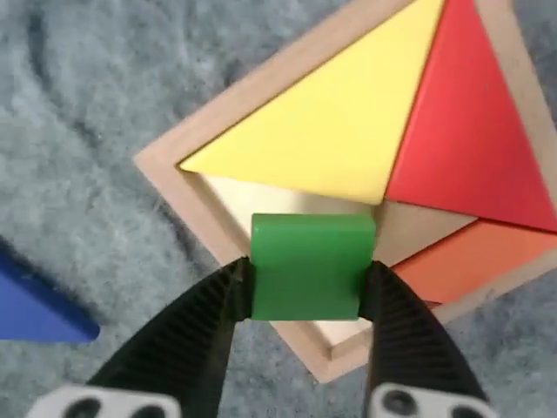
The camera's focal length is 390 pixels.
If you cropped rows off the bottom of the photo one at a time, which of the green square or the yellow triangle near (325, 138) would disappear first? the green square
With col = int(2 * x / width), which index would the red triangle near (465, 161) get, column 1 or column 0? column 1
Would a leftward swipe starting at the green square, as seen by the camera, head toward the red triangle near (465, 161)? no
